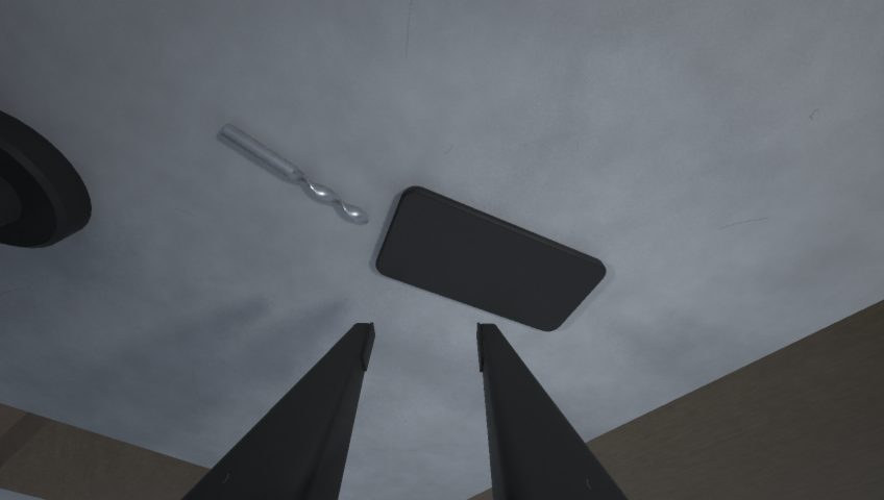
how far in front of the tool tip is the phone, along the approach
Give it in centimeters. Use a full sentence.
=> Measured along the approach axis, the fingertips are short of the phone by 8.9 centimetres.
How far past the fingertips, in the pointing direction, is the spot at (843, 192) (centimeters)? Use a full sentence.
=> Counting only the direction the gripper points, the spot at (843, 192) is ahead of the jaw tips by 9.2 centimetres.
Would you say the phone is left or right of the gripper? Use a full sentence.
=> The phone lies to the gripper's right.
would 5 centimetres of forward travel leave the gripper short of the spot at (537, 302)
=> Yes.
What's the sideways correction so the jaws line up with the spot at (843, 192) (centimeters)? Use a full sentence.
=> In the left-right direction, the spot at (843, 192) is displaced from the claw by 24.5 centimetres right.
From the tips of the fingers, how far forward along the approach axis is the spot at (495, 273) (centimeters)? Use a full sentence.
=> Only counting the approach direction, the spot at (495, 273) is forward of the fingertip plane by 8.9 centimetres.
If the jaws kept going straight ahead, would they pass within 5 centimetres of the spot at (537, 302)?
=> No.
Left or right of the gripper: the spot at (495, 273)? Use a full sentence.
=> Measured against the claw, the spot at (495, 273) lies right.
